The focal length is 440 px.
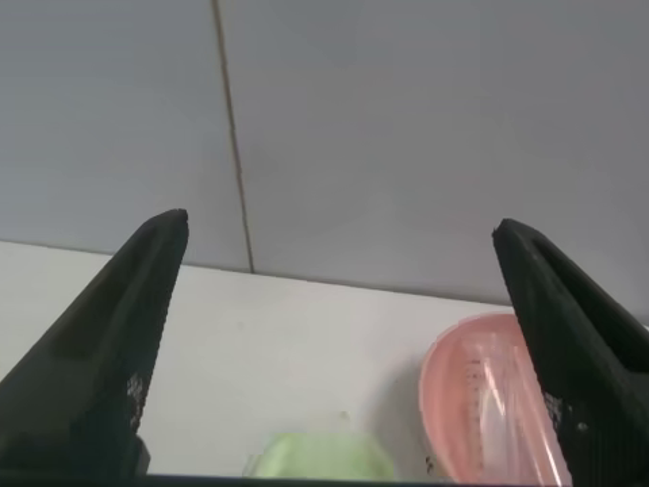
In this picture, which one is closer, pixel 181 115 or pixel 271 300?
pixel 181 115

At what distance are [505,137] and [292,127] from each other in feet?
0.48

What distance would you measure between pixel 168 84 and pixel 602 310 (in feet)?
0.99

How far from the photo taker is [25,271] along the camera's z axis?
437 mm

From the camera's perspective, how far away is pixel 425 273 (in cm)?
40.9

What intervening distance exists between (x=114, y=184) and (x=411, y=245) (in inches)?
10.63

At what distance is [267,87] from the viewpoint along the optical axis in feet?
0.99

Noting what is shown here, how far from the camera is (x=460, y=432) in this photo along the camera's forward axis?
0.32 m

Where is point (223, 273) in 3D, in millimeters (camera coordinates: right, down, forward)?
(-102, 31, 439)

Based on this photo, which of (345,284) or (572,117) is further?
(345,284)

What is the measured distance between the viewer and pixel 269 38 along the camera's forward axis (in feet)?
0.91

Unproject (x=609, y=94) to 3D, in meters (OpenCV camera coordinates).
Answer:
(0.173, -0.091, 0.274)

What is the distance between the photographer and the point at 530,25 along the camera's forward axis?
0.25 meters

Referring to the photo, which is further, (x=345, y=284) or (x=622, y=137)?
(x=345, y=284)

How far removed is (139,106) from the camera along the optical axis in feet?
1.07

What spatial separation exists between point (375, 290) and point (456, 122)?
0.608 feet

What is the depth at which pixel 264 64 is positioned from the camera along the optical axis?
0.29 m
